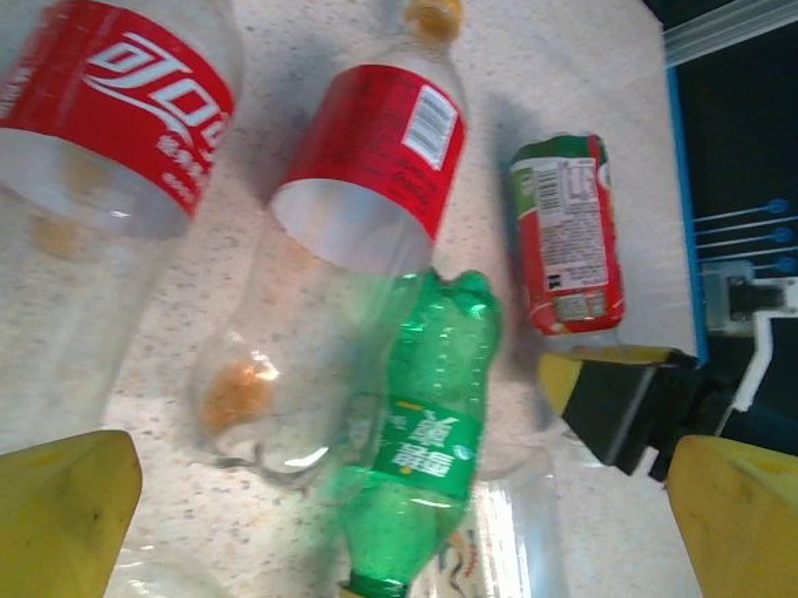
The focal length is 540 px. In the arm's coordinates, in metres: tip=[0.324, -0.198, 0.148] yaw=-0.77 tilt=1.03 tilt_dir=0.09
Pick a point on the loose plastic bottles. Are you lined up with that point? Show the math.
Loose plastic bottles: at (368, 200)
Going straight down, the gripper lands at: (119, 427)
Gap right in the image ≈ 0.055 m
Gap up in the image ≈ 0.083 m
Image right, in the arm's axes = (cos(yaw), sin(yaw)) = (cos(-0.77), sin(-0.77)) = (0.718, -0.696)
Image up, in the arm's axes = (-sin(yaw), cos(yaw)) = (0.696, 0.718)
Move = gap right × image right + gap up × image up = 0.055 × (0.718, -0.696) + 0.083 × (0.696, 0.718) = (0.097, 0.021) m
Target = tip + move = (0.324, -0.198) + (0.097, 0.021) = (0.421, -0.177) m
Length of the move = √(0.097² + 0.021²) = 0.099 m
Lined up (within 0.02 m)? 0.099 ≥ 0.02, so no
